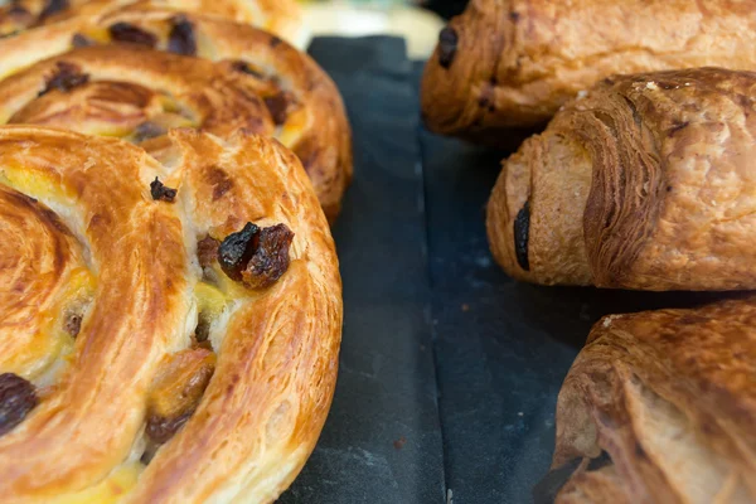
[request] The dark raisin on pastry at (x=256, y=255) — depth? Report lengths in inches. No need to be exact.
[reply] 8
